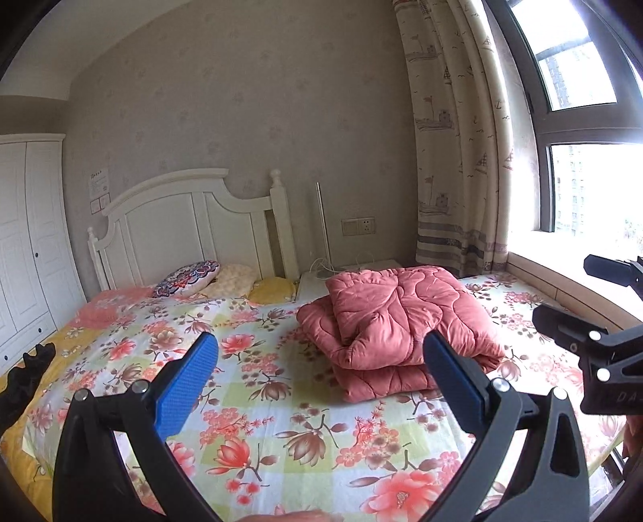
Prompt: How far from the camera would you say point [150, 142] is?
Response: 1171 mm

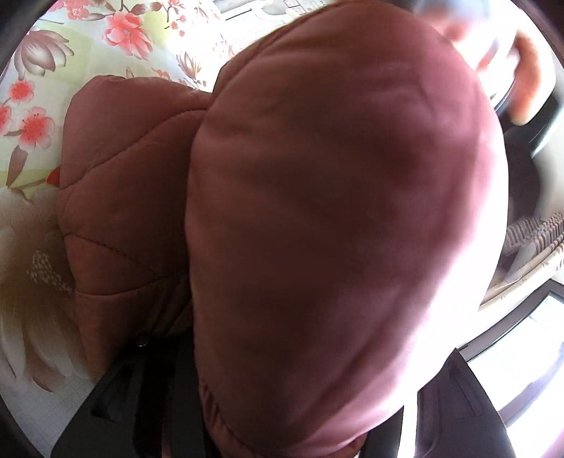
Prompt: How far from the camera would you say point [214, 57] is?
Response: 292 mm

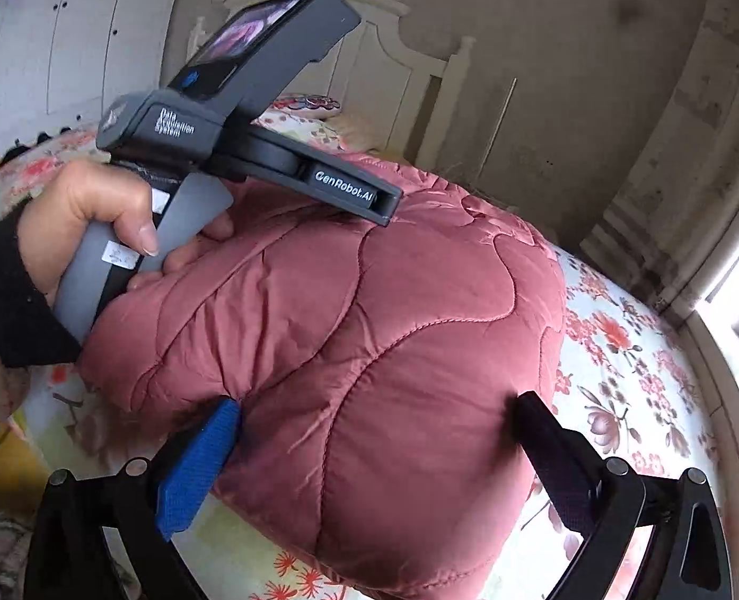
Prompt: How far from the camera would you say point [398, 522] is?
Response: 82 mm

